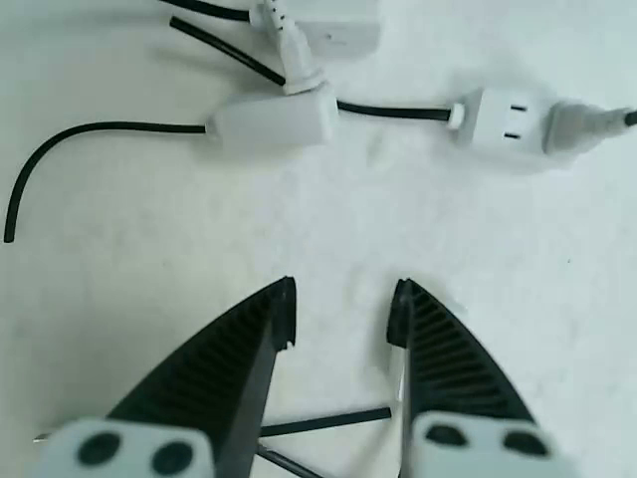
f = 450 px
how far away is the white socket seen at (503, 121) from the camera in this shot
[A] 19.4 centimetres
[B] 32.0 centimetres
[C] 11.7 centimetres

[A]

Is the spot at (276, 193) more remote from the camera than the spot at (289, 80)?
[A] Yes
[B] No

[A]

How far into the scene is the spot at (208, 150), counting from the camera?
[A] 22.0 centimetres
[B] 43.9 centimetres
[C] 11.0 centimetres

[A]

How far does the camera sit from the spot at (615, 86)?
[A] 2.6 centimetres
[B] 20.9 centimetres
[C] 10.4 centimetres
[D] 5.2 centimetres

[B]

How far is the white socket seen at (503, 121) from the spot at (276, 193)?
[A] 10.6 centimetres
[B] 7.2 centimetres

[A]

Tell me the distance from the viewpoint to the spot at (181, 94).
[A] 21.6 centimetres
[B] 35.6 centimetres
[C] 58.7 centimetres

[A]

